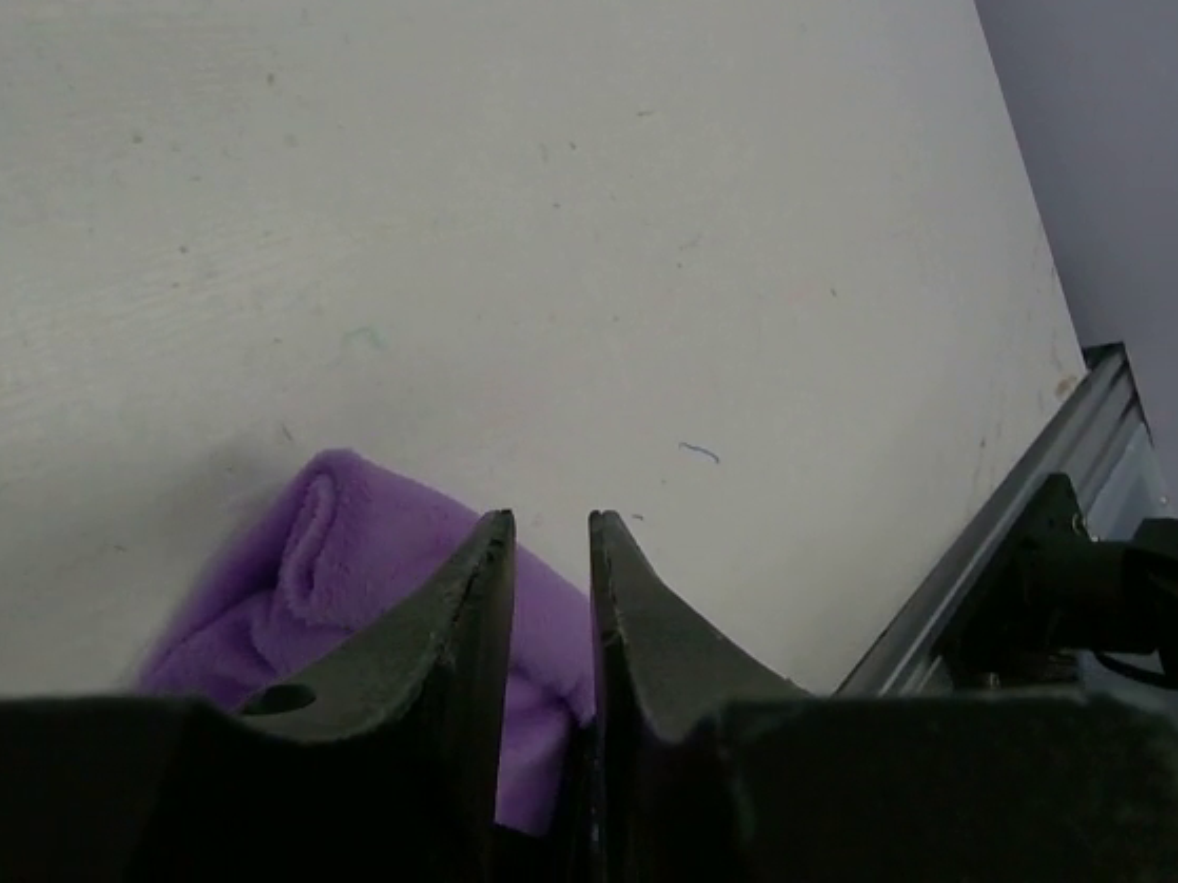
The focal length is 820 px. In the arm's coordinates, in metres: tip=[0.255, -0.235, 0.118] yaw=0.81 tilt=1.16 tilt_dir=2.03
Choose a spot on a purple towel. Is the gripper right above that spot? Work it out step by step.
Purple towel: pixel (355, 534)
Where the gripper would land: (403, 526)
Gap right in the picture ≈ -0.011 m
Gap up in the picture ≈ -0.002 m
Picture right, in the arm's axes = (cos(yaw), sin(yaw)) = (cos(0.81), sin(0.81)) = (0.689, 0.724)
Picture up, in the arm's axes = (-sin(yaw), cos(yaw)) = (-0.724, 0.689)
Move = gap right × picture right + gap up × picture up = -0.011 × (0.689, 0.724) + (-0.002) × (-0.724, 0.689) = (-0.006, -0.009) m
New position = tip + move = (0.255, -0.235) + (-0.006, -0.009) = (0.249, -0.244) m
Distance to move = √((-0.006)² + (-0.009)²) = 0.011 m
Lined up (within 0.02 m)? 0.011 < 0.02, so yes
